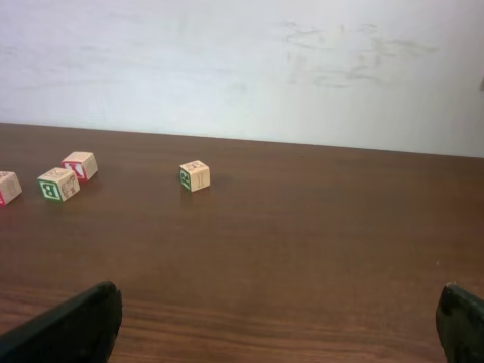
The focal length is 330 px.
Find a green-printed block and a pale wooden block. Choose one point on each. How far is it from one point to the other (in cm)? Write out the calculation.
Green-printed block: pixel (48, 186), depth ≈ 41.2 cm
Pale wooden block: pixel (194, 170), depth ≈ 45.3 cm
Gap across the image ≈ 17.6 cm
Depth gap = 45.3 - 41.2 = 4.1 cm
Total distance = √(gap across the image² + depth gap²) = √(17.6² + 4.1²) = 18.1 cm
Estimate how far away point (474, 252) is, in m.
0.384
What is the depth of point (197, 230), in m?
0.389
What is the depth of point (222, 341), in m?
0.266
